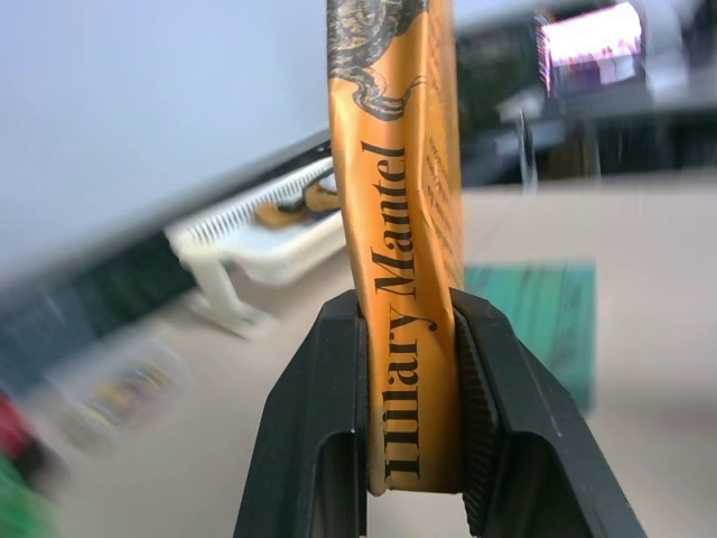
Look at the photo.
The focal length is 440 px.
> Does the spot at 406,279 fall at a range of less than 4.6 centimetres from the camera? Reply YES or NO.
NO
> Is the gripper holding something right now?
Yes, it is.
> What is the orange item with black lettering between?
The two dark gripper fingers.
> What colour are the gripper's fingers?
The gripper's fingers are dark grey or black.
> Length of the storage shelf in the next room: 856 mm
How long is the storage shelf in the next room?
The storage shelf in the next room is 856 mm long.
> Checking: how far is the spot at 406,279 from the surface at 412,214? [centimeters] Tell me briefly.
Roughly 1.1 centimetres.
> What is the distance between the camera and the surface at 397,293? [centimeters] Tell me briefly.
About 7.5 centimetres from the camera.
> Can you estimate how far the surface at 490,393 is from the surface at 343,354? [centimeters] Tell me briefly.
Looks like 2.2 centimetres.
